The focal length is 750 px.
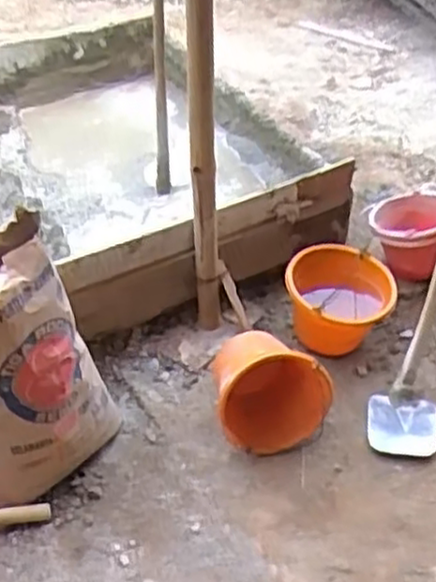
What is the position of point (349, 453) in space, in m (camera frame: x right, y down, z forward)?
(0.307, 0.381, 1.729)

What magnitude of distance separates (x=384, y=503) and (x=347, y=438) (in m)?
0.183

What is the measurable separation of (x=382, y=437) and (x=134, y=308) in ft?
2.353

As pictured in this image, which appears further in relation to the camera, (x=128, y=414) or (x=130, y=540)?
(x=128, y=414)

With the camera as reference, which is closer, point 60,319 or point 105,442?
point 60,319

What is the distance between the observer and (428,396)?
6.078 ft

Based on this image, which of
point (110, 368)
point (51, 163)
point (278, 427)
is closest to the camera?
point (278, 427)

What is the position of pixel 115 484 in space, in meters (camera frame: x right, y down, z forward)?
(-0.237, 0.448, 1.694)

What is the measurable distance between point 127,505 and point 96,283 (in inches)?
22.30

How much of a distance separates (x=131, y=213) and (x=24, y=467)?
1006mm

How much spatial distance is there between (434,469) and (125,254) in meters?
0.903

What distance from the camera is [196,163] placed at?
71.70 inches

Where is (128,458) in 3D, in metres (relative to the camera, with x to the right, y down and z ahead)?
(-0.213, 0.400, 1.757)

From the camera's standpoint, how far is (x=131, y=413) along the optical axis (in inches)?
72.91

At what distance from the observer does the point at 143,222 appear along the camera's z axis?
7.783ft

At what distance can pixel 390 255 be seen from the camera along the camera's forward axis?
2047mm

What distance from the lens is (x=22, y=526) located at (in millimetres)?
1616

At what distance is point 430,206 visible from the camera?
2.116 m

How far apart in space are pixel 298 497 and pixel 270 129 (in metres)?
1.295

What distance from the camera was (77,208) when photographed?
235.0 centimetres

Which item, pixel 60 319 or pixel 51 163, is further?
pixel 51 163

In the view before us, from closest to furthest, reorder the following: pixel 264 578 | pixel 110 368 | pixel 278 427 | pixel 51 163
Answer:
pixel 264 578
pixel 278 427
pixel 110 368
pixel 51 163

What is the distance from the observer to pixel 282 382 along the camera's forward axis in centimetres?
168.6
